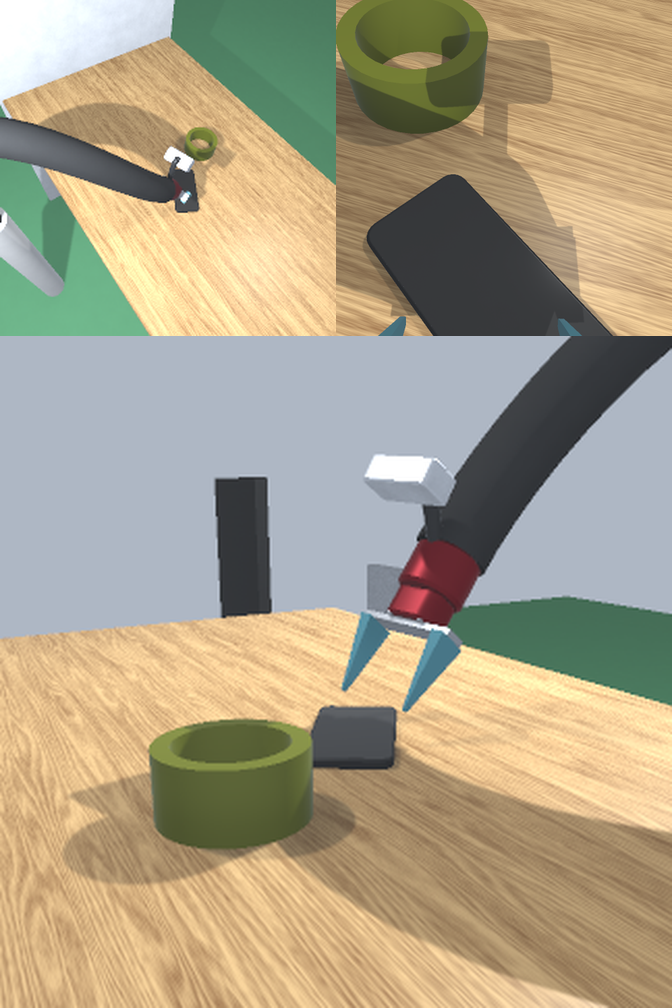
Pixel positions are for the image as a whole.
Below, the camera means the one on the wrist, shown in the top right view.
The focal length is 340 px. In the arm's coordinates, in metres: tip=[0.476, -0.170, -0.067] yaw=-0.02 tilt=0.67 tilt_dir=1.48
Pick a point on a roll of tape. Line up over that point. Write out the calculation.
Roll of tape: at (414, 89)
Spot straight below the gripper: (479, 328)
Offset right in the image ≈ -0.045 m
Offset up in the image ≈ 0.127 m
Image right, in the arm's axes = (cos(yaw), sin(yaw)) = (cos(-0.02), sin(-0.02)) = (1.000, -0.020)
Image up, in the arm's axes = (-sin(yaw), cos(yaw)) = (0.020, 1.000)
Move = offset right * image right + offset up * image up = -0.045 * (1.000, -0.020) + 0.127 * (0.020, 1.000) = (-0.042, 0.128) m
New position = tip + move = (0.476, -0.170) + (-0.042, 0.128) = (0.434, -0.042) m
Distance to move = sqrt((-0.042)^2 + 0.128^2) = 0.135 m
Lined up before moving (within 0.02 m)? 0.135 >= 0.02, so no
